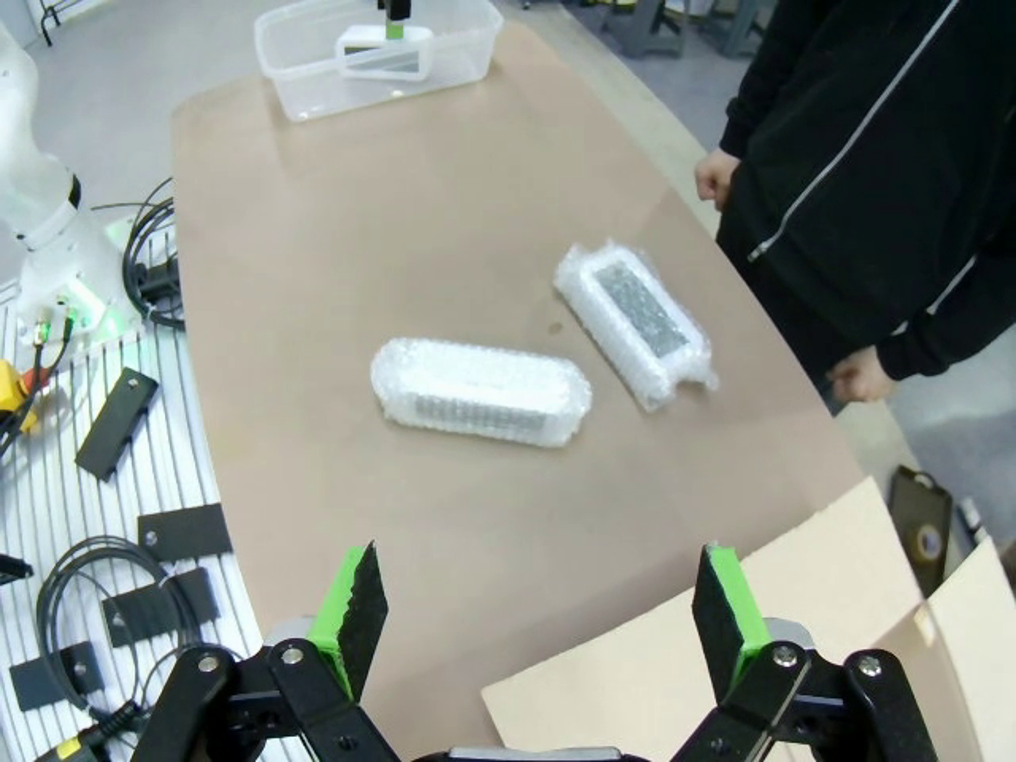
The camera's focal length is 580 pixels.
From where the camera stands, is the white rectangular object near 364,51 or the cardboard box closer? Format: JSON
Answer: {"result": "cardboard box"}
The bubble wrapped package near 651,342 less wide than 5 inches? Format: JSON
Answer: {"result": true}
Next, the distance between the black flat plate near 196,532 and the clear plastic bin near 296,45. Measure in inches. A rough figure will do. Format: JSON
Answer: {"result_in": 28}
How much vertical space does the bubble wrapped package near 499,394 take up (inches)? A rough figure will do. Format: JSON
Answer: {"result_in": 3}
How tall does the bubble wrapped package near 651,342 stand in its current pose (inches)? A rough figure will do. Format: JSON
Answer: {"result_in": 2}
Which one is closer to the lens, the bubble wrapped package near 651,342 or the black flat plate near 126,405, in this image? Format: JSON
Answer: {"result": "bubble wrapped package"}
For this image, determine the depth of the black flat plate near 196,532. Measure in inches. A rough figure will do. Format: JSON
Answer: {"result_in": 23}
